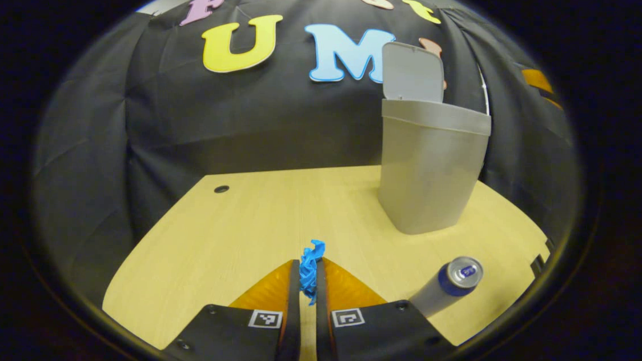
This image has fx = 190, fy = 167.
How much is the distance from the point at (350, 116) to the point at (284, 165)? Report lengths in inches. 12.7in
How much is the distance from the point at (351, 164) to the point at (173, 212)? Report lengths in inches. 25.8in
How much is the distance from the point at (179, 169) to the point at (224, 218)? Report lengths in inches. 18.0in
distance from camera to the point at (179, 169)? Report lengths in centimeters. 61.4cm
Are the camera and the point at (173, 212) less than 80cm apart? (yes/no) Yes
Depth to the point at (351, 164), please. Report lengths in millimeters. 713mm
